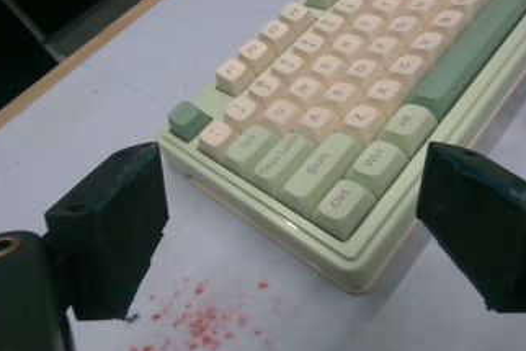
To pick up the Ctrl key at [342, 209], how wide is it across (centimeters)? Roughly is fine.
2 centimeters
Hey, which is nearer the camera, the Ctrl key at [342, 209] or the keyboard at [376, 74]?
the Ctrl key
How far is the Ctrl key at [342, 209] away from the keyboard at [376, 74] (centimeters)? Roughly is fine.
8 centimeters
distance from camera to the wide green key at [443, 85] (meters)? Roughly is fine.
0.16 meters
